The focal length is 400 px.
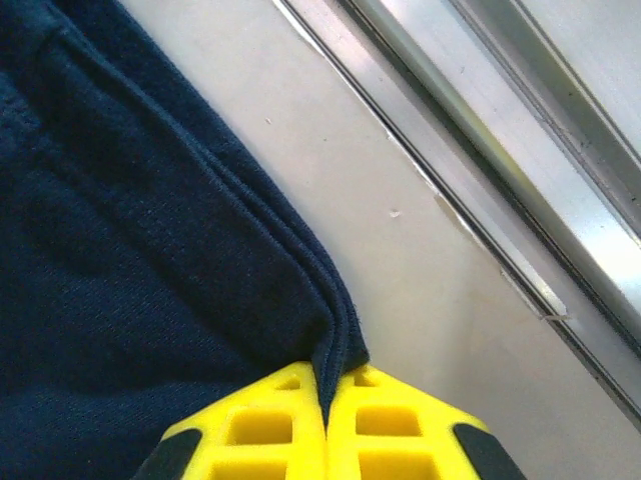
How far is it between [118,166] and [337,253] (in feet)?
0.164

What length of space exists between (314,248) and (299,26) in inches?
1.71

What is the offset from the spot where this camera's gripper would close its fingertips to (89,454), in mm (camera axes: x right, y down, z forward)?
(-57, 17, 0)

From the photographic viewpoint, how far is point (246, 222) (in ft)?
0.270

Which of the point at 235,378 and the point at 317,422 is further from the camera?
the point at 235,378

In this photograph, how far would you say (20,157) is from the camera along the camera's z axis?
0.084m

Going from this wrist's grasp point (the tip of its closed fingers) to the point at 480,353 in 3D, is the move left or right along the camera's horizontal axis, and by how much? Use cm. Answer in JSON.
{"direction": "right", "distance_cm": 3.4}

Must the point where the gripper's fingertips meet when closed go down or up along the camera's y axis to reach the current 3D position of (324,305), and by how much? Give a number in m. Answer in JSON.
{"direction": "up", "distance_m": 0.021}

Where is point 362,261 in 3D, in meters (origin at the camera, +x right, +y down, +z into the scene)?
(0.009, 0.005, 0.085)

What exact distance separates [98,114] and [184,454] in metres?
0.067

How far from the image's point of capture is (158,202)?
3.31 inches

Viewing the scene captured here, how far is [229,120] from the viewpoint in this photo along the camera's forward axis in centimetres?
8.0

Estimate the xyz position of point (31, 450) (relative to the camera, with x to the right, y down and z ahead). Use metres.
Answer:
(-0.070, 0.051, 0.095)

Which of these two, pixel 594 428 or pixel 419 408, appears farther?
pixel 594 428

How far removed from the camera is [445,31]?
7.2 cm

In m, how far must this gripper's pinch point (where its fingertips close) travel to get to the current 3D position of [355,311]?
0.021

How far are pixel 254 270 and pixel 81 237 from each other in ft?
0.130

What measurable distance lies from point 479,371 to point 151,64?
97 millimetres

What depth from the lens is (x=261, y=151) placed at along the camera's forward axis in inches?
3.17

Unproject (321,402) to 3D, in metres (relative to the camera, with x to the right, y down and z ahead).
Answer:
(0.000, 0.030, 0.073)

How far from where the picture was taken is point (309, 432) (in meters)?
0.062

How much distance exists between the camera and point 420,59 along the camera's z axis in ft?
0.243

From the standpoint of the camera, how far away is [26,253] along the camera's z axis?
88 mm

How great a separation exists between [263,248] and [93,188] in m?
0.040

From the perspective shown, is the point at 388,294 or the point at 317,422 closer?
the point at 317,422
